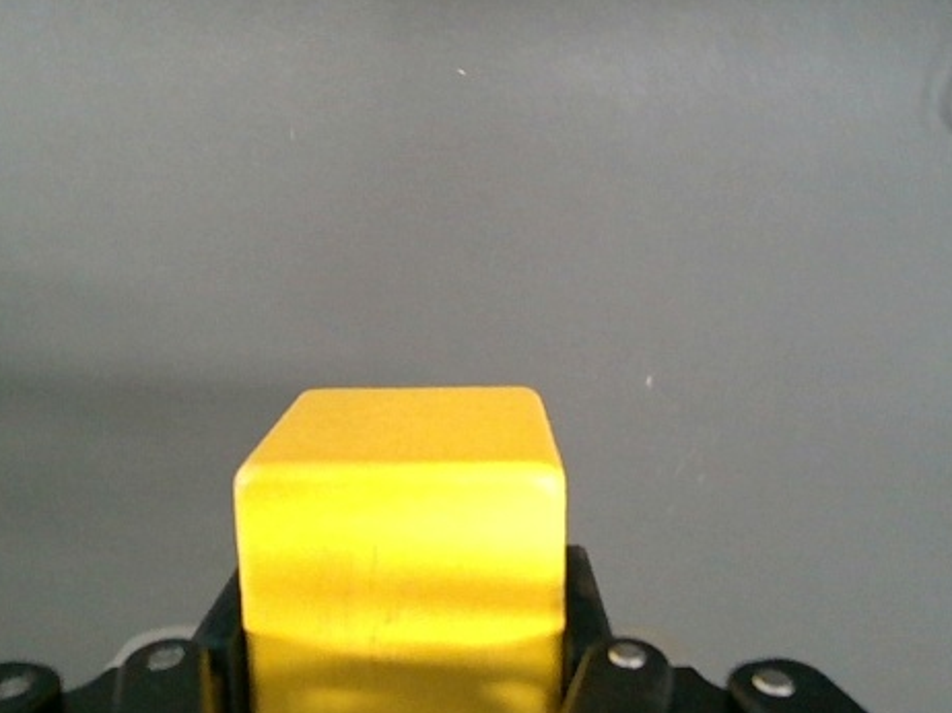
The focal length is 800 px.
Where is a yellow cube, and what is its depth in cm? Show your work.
Position in the image: (402, 510)
Edges: (240, 574), (563, 574)
Span in pixels = 563 − 240 = 323 px
True span ≈ 5.0 cm
Depth = focal length × true span / span in pixels = 800 × 5.0 / 323 = 12.4 cm
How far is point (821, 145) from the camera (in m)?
0.545
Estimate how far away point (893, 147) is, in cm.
54.3
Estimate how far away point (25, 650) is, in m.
0.652
